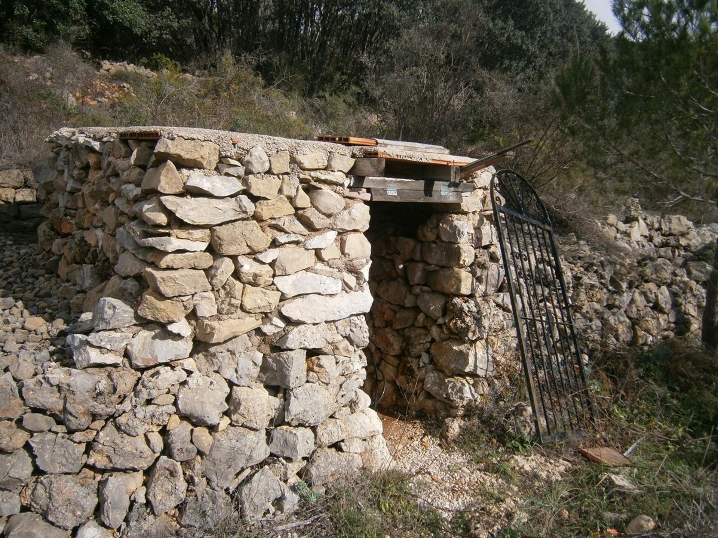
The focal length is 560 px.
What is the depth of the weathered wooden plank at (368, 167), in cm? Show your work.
Edges: (353, 166), (385, 167)
Real size ≈ 22.2 cm
Apparent size = √((385 − 353)² + (167 − 166)²) = 32 px
Distance = focal length × real size / apparent size = 560 × 22.2 / 32 = 388.5 cm
